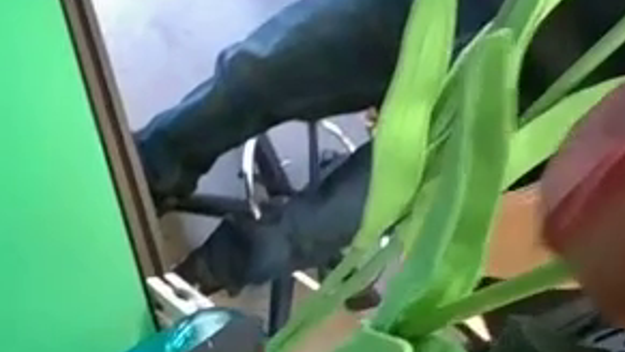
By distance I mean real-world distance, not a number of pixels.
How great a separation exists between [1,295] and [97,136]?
108mm

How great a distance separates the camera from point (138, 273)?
37.2 centimetres

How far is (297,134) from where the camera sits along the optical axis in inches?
66.71

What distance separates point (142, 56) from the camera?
1.668 m

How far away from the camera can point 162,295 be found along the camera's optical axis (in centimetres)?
36.7

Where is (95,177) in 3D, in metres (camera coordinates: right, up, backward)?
(-0.117, -0.001, -0.373)

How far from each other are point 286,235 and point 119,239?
1.016 metres

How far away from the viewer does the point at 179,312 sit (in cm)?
36.0

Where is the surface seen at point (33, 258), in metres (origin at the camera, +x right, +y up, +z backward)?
(-0.135, -0.040, -0.329)

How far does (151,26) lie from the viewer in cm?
173.2

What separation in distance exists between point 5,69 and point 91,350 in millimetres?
150

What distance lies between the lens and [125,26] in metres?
1.665

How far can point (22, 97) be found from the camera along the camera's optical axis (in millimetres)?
358

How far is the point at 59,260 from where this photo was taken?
340 mm

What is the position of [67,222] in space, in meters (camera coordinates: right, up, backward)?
(-0.125, -0.024, -0.351)
